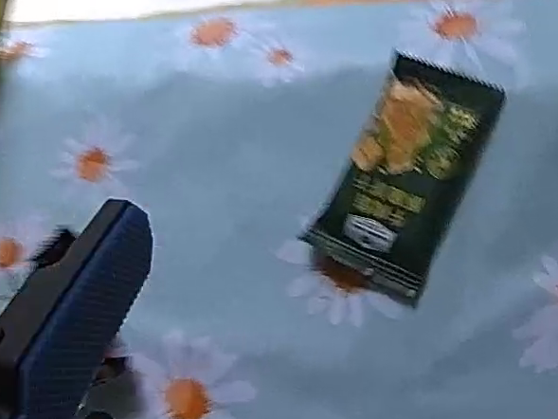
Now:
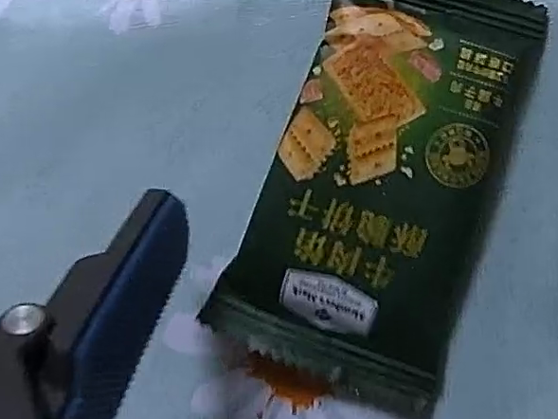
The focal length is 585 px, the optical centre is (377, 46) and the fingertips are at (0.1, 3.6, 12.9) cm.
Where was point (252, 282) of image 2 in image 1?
[329, 221]
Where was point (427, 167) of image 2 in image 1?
[427, 167]
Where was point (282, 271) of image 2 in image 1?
[346, 215]
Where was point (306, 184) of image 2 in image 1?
[364, 171]
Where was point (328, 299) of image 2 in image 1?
[369, 230]
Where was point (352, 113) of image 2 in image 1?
[392, 138]
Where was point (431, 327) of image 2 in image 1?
[421, 252]
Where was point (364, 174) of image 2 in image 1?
[395, 169]
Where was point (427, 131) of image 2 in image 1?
[429, 149]
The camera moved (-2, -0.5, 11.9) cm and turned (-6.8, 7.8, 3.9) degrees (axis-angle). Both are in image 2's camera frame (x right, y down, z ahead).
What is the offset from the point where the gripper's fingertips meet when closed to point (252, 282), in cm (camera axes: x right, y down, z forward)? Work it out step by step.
In image 1: (329, 221)
Lens distortion: large, but it mostly cancels out here
Without the rotation = (329, 221) rotated by (6.8, -7.8, -3.9) degrees = (260, 156)
Shift in y = 156 - 282 = -126 px
Pixels from centre = 156 - 46 = 110 px
Depth = (focal length * move down - pixels from centre * move ahead) / shift = (585 * (-0.5) - 110 * 11.9) / (-126) = (-292.5 - 1309) / (-126) = -1601.5 / (-126) = 12.7 cm
Right of the camera: about -2.9 cm
Down from the camera: about 5.5 cm
From the fingertips = (right, down, depth) - fingertips = (-2.9, 5.5, 12.7) - (0.1, 3.6, 12.9) = (-3.0, 1.9, -0.2) cm
If I closed now, would that point be between the fingertips? maybe
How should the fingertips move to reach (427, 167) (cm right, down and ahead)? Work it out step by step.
In image 1: (427, 167)
Lens distortion: small
Without the rotation = (427, 167) rotated by (6.8, -7.8, -3.9) degrees = (353, 95)
Shift in x = 353 - 427 = -74 px
Pixels from centre = 353 - 377 = -24 px
Depth = (focal length * move right - pixels from centre * move ahead) / shift = (585 * (-2) - (-24) * 11.9) / (-74) = (-1170 - (-285.6)) / (-74) = -884.4 / (-74) = 12.0 cm
Right of the camera = (x - centre x) * depth / focal length = (427 - 377) * 12.0 / 585 = 1.0 cm
Down from the camera = (y - centre y) * depth / focal length = (167 - 46) * 12.0 / 585 = 2.5 cm
From the fingertips = (right, down, depth) - fingertips = (1.0, 2.5, 12.0) - (0.1, 3.6, 12.9) = (0.9, -1.1, -0.9) cm
If I closed now, would that point be between the fingertips? maybe
